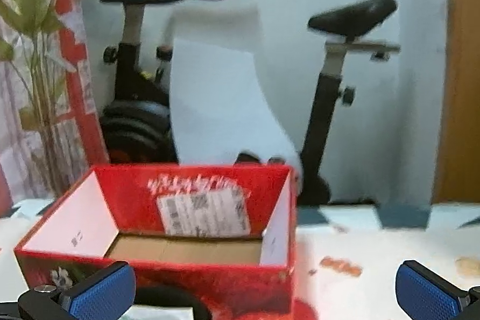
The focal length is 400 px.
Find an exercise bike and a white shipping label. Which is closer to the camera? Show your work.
Exercise bike: at (136, 122), depth ≈ 112.5 cm
White shipping label: at (207, 214), depth ≈ 57.3 cm
Comparison: 57.3 < 112.5
Closer: white shipping label
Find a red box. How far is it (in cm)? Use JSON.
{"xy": [112, 216], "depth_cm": 58.9}
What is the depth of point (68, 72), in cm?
88.9
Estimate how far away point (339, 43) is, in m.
0.99
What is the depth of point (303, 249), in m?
0.58
